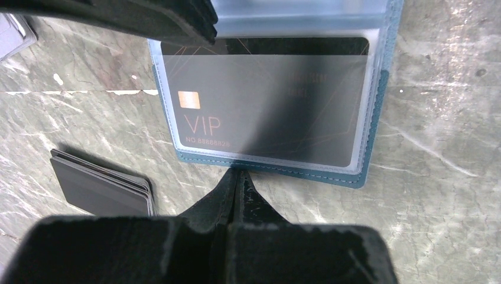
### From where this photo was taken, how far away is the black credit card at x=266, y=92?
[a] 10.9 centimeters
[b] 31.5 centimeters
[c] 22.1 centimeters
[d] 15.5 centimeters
[a]

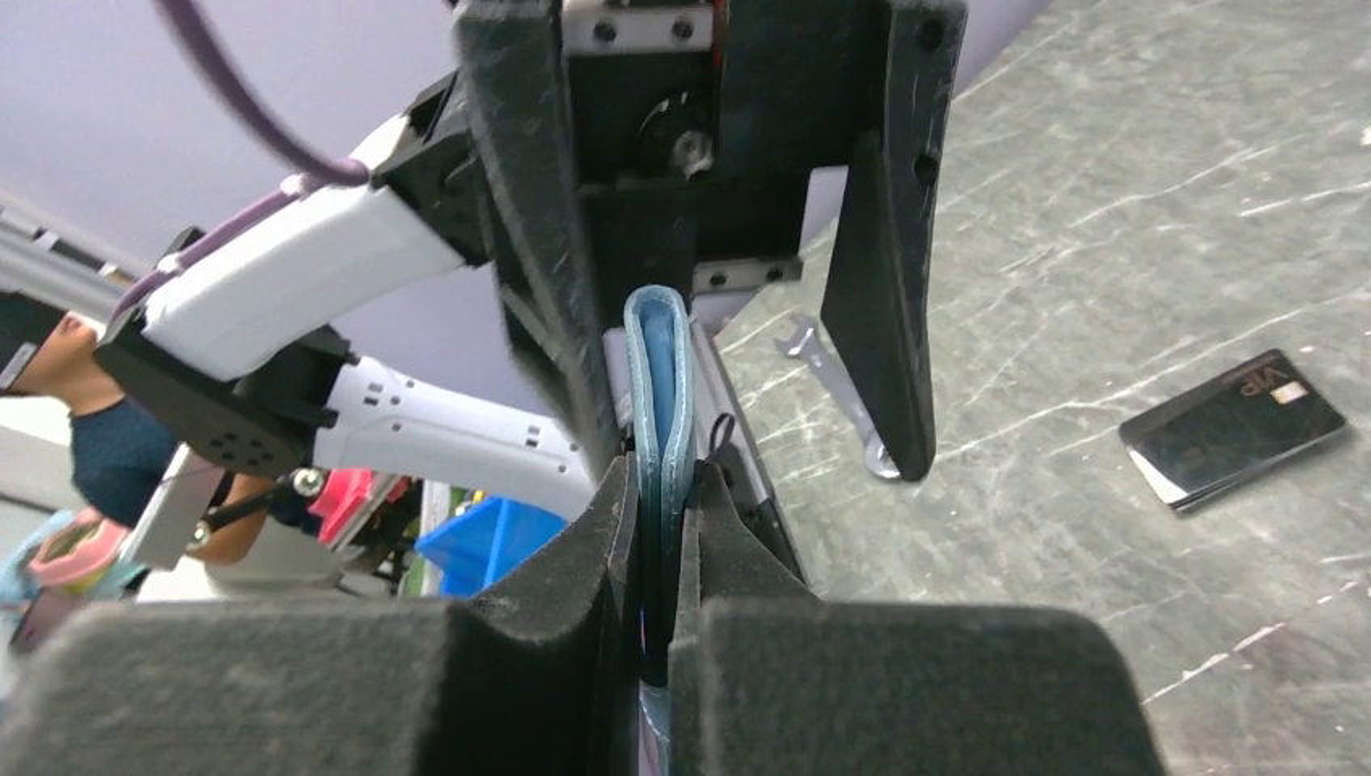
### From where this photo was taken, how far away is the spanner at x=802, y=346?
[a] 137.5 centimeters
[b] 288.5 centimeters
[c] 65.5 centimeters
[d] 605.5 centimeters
[c]

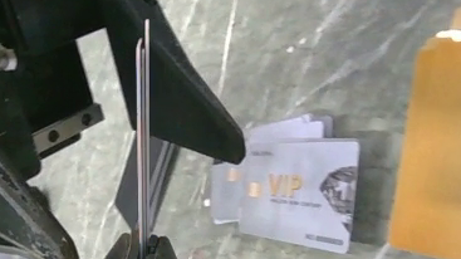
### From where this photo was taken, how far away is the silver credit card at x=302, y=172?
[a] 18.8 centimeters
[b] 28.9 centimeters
[b]

